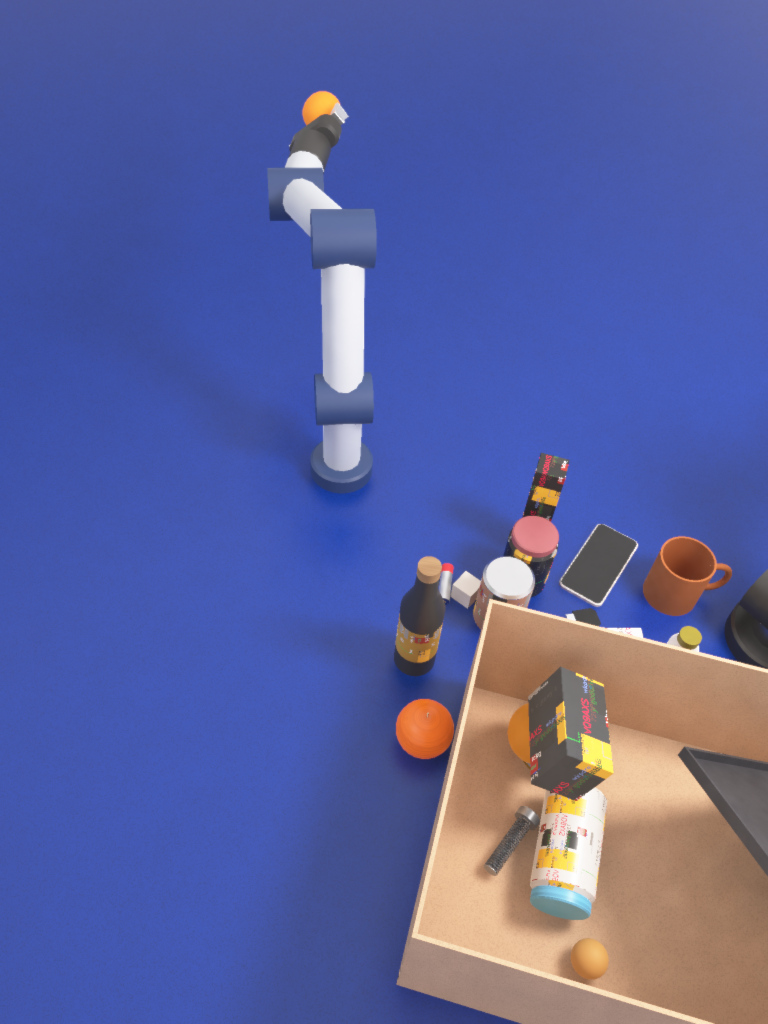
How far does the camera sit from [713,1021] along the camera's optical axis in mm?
1009

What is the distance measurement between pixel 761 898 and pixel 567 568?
0.52 m

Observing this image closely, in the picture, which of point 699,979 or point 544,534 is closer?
point 699,979

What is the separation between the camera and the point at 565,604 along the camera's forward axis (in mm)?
1356

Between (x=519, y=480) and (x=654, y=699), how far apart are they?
477 millimetres

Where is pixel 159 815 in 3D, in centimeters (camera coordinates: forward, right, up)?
(112.2, -28.4, -38.4)

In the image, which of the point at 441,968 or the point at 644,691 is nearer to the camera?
the point at 441,968

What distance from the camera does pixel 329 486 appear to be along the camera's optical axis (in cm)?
145.4

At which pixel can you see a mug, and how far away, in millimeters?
(687,565), 1372 millimeters

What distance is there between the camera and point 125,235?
1.88m

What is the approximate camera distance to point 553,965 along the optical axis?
1036 millimetres

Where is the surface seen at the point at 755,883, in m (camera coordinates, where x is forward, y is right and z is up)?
(1.108, 0.464, -0.464)

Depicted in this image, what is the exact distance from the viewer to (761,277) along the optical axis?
1.91 m

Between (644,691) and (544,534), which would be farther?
(544,534)

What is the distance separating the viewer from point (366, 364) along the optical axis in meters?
1.67

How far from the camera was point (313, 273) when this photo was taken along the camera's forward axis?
1.83 meters

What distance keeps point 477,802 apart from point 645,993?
28.5 centimetres

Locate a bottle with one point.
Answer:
[420,621]

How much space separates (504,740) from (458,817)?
127 millimetres
